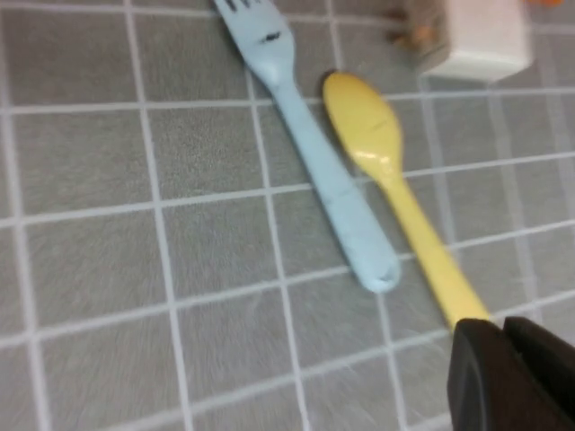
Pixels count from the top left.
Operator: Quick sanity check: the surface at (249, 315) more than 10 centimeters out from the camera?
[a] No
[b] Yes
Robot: b
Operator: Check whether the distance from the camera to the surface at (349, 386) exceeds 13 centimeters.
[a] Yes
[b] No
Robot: a
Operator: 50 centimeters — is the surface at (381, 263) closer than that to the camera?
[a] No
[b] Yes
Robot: b
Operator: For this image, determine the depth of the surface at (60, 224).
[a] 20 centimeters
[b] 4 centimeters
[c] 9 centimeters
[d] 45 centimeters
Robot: a
